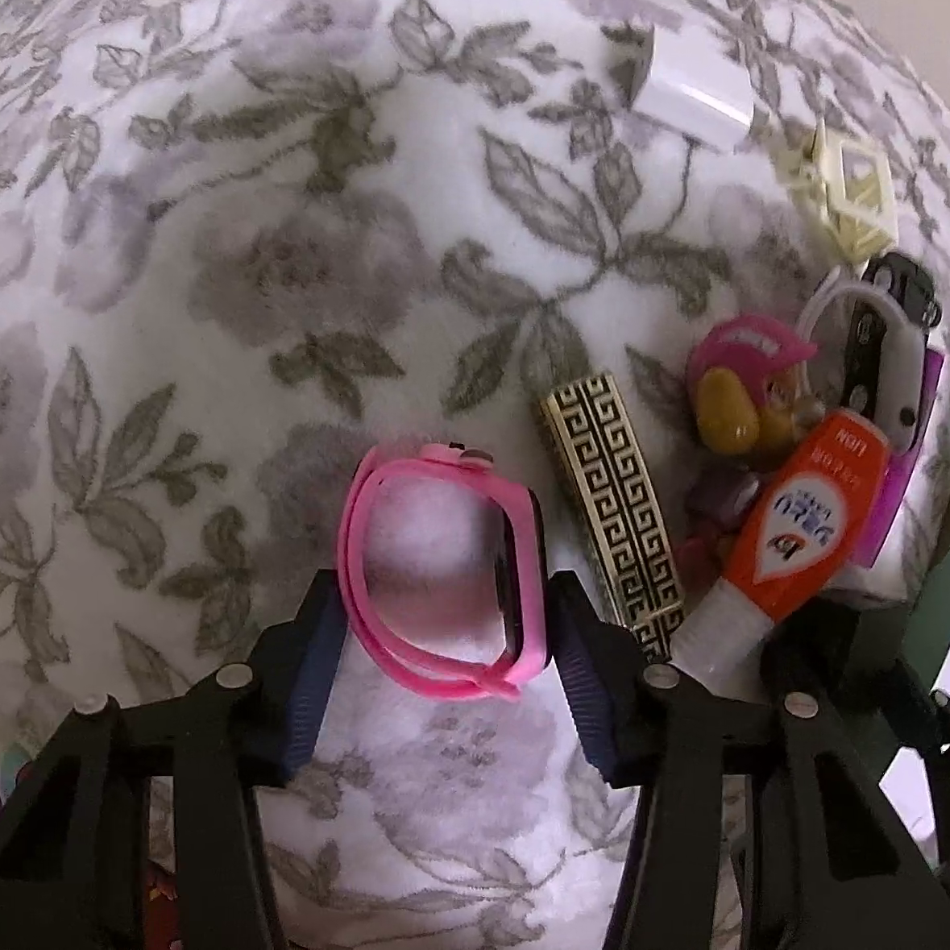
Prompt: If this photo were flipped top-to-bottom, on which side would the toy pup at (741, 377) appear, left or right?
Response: Right.

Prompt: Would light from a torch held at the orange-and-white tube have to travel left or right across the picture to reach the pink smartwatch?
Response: Left.

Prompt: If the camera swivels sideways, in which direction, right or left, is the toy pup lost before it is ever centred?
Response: Left.

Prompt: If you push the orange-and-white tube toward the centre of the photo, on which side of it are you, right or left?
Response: Right.

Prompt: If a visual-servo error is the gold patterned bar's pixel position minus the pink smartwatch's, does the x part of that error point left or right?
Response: Right.

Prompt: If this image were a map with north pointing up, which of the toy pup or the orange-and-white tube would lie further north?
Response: The toy pup.

